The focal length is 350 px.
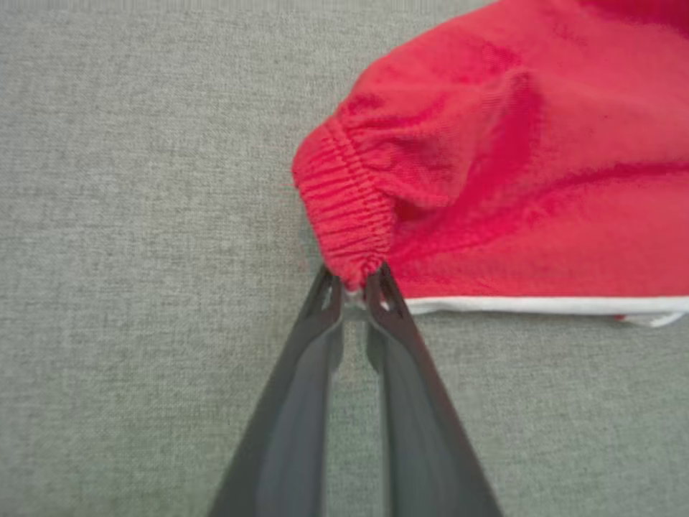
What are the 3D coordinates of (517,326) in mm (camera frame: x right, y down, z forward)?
(62, 24, 127)

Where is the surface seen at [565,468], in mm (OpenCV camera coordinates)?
(75, 72, 118)

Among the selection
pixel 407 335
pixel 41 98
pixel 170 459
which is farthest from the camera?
pixel 41 98

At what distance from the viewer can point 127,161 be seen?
0.119 m

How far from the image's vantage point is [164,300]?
108 mm

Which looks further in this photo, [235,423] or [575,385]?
[575,385]

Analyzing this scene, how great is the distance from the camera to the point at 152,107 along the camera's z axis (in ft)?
0.416

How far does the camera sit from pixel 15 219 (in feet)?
0.351

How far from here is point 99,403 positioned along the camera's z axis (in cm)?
9.8

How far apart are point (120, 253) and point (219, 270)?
1.22 inches

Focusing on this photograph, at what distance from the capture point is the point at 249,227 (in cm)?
12.0

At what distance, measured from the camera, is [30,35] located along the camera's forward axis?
0.129 meters

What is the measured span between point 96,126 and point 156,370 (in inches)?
3.50

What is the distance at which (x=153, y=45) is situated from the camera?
0.136 meters

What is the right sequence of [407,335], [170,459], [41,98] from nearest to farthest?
[407,335] < [170,459] < [41,98]

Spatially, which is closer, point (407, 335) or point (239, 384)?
point (407, 335)

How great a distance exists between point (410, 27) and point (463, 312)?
0.139 m

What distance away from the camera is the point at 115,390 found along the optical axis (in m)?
0.100

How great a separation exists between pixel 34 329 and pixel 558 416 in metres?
0.170

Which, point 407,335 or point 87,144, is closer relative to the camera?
point 407,335

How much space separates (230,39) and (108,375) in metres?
0.136

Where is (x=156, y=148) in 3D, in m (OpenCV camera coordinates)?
(-0.067, -0.039, 0.122)

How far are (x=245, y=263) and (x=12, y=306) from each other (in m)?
0.069
